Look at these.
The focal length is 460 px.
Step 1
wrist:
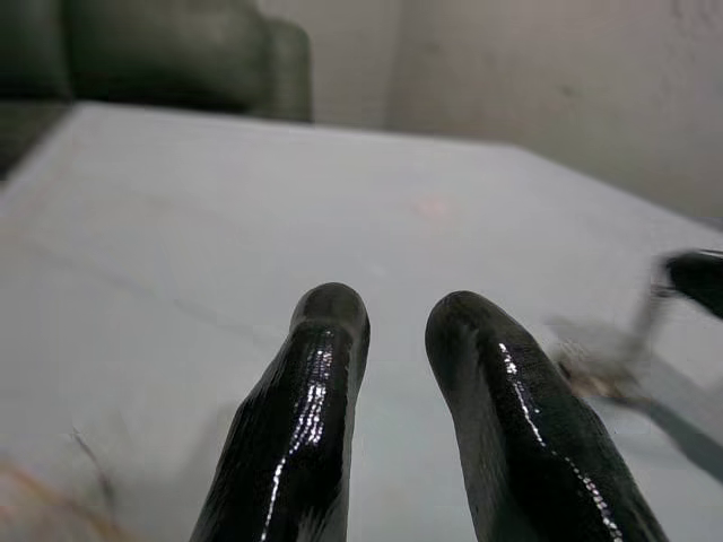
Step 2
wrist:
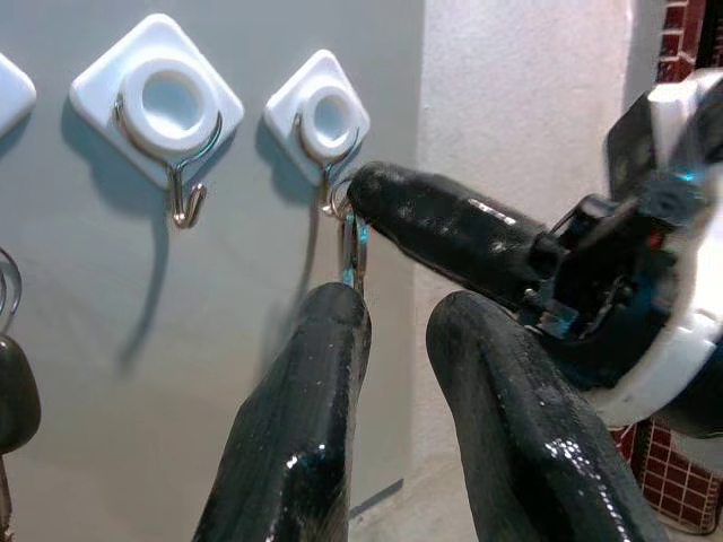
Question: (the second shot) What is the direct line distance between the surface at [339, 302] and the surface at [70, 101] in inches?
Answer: 4.2 inches

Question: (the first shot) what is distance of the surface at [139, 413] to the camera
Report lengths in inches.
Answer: 7.5 inches

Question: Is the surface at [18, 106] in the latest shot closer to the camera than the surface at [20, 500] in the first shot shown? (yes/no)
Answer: yes

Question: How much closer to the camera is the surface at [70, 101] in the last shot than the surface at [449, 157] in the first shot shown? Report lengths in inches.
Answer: 26.3 inches

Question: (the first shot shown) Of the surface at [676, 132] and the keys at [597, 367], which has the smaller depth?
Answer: the keys at [597, 367]

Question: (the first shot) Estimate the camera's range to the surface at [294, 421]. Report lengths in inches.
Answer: 2.4 inches

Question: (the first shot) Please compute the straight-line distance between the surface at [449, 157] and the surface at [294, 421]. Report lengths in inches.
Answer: 31.0 inches

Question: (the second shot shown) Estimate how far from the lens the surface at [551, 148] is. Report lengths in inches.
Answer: 13.0 inches

